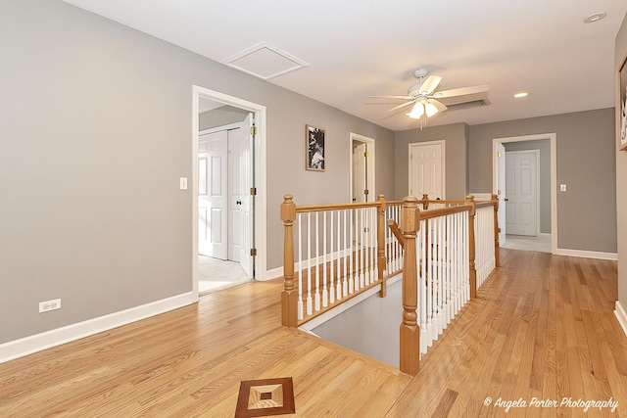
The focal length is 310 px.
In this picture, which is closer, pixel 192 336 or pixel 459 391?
pixel 459 391

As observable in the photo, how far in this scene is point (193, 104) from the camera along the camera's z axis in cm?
296

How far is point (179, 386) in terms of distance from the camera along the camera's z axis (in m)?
1.69

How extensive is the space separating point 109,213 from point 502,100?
5097 mm

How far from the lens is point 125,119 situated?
2.52 metres

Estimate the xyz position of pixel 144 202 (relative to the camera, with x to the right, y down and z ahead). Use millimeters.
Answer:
(-1457, -59, 2650)

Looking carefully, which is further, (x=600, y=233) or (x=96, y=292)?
(x=600, y=233)

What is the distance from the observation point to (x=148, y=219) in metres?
2.68

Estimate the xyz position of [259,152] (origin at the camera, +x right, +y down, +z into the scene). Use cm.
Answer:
(-65, -68, 365)

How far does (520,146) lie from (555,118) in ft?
8.33

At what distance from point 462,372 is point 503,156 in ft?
19.0

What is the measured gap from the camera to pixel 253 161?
3709 mm

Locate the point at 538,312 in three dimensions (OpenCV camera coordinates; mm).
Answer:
(1961, 906, 2682)

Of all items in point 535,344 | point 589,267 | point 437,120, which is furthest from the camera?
point 437,120

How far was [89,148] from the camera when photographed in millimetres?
2334

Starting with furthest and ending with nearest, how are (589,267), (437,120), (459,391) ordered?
(437,120) → (589,267) → (459,391)

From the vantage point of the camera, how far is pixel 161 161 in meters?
2.75

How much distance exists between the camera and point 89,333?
232cm

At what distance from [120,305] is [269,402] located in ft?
5.49

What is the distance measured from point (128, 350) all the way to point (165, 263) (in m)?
0.86

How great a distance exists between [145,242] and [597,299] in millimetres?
4298

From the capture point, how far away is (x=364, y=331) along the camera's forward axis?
129 inches

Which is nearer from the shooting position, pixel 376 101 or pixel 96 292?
pixel 96 292
